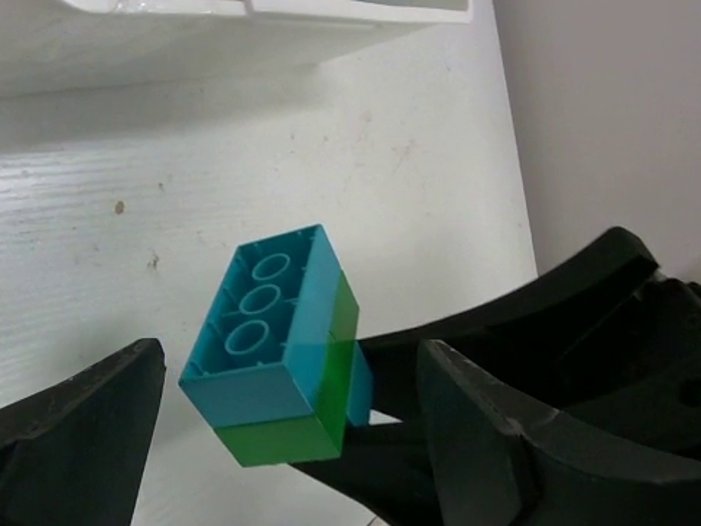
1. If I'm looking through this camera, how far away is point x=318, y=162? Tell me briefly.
Looking through the camera, point x=318, y=162 is about 0.344 meters away.
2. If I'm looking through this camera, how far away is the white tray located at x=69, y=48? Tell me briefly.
Looking through the camera, the white tray located at x=69, y=48 is about 0.146 meters away.
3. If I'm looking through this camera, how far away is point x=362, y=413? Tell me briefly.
Looking through the camera, point x=362, y=413 is about 0.178 meters away.
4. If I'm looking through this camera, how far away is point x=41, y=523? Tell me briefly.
Looking through the camera, point x=41, y=523 is about 0.078 meters away.
